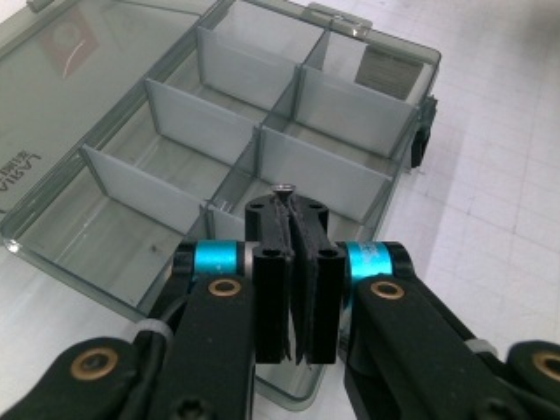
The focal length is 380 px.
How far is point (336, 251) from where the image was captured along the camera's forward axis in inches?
3.06

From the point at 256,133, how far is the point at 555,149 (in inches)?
7.63

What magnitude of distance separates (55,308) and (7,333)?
0.02 m

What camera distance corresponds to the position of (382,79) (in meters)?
0.24

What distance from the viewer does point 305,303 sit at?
0.256 ft

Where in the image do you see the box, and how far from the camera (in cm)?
[203, 123], 19.0 cm

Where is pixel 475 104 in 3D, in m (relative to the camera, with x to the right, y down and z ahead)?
(0.128, -0.070, 0.261)

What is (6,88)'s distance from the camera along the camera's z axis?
22.0 cm

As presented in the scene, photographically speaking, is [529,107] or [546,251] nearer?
[546,251]

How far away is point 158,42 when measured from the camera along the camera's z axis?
0.840 feet

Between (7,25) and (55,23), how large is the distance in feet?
0.10

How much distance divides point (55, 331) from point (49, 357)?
1.1cm

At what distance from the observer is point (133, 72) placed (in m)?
0.24

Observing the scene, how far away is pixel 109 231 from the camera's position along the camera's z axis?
0.18 m

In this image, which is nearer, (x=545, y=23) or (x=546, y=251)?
(x=546, y=251)

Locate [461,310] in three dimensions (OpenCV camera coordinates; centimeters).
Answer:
(8.4, 4.7, 18.6)

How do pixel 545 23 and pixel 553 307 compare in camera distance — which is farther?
pixel 545 23

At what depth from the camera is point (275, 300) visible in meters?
0.08

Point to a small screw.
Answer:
[282, 189]
